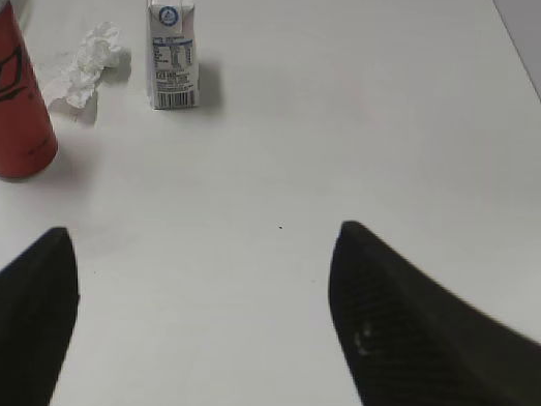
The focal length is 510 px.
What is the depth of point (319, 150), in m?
0.408
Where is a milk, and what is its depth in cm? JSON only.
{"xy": [172, 64], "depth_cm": 39.3}
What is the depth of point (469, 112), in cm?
43.8
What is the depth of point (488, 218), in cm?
37.2
